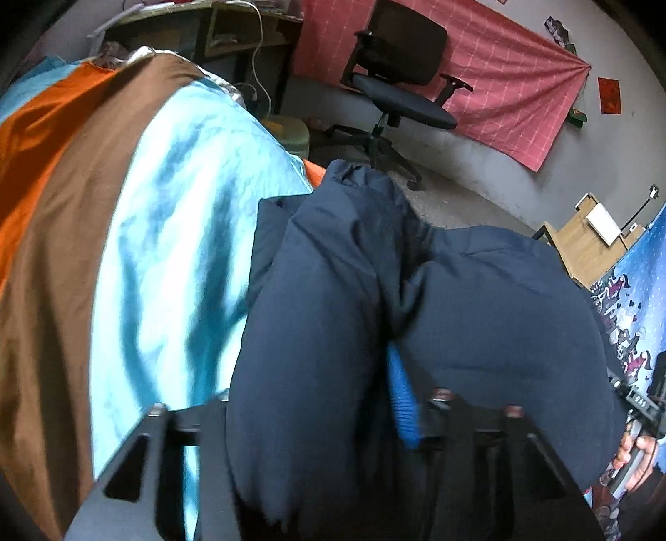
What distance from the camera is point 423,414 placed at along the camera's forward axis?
7.1 centimetres

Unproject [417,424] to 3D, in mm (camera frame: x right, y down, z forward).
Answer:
(26, 45, 67)

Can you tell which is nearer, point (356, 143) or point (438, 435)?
point (438, 435)

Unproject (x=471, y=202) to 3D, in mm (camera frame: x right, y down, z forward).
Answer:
(962, -546, 1549)

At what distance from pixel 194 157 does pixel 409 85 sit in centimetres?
140.0

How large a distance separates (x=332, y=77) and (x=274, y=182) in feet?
4.397

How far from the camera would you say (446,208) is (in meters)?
1.376

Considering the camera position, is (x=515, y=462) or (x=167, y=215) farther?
(x=167, y=215)

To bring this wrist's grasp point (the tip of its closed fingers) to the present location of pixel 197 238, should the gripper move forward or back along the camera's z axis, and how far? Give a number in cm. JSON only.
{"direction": "forward", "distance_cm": 5.5}

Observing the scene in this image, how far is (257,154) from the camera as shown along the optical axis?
227 millimetres

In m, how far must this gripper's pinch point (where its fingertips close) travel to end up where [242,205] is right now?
0.148

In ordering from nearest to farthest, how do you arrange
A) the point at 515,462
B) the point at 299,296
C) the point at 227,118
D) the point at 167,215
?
the point at 515,462 < the point at 299,296 < the point at 167,215 < the point at 227,118

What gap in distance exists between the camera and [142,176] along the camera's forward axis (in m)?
0.175

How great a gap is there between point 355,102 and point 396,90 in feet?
1.512

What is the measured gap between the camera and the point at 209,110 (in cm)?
22.6

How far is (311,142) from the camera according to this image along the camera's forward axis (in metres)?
1.184

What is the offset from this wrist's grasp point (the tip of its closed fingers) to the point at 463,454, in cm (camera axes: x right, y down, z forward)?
(3.5, 1.2, -8.0)

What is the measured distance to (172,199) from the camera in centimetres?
18.5

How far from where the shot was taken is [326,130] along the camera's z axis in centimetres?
141.0

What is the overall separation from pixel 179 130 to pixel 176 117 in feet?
0.082

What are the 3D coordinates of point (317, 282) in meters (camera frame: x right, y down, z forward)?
(-0.007, 0.001, 0.116)

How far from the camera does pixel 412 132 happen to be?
141.1 cm

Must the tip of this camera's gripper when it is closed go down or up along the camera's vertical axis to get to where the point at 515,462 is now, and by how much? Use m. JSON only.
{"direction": "down", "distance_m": 0.018}

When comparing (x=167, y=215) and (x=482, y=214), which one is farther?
(x=482, y=214)

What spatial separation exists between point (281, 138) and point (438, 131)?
1223mm

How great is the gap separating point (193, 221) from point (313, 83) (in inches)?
60.01

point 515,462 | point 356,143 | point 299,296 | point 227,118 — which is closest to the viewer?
point 515,462
